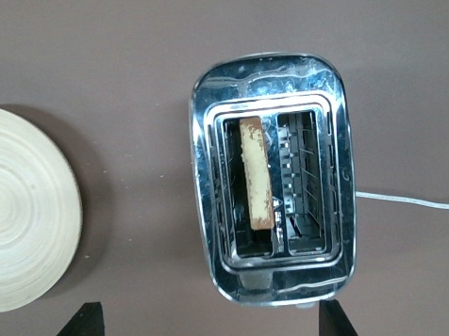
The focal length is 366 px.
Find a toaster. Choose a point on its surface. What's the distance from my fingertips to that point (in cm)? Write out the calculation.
Where the fingertips would meet: pixel (211, 307), depth ≈ 16.4 cm
Toaster: pixel (274, 183), depth ≈ 35.7 cm
Ahead = object depth − fingertip depth = 35.7 − 16.4 = 19.3 cm
Right of the fingertips ≈ 4.8 cm
Down from the fingertips ≈ -5.1 cm
Straight-line distance = √(ahead² + right² + down²) = √(19.3² + 4.8² + (-5.1)²) = 20.5 cm
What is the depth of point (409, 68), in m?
0.510
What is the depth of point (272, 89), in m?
0.339
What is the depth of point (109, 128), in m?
0.536
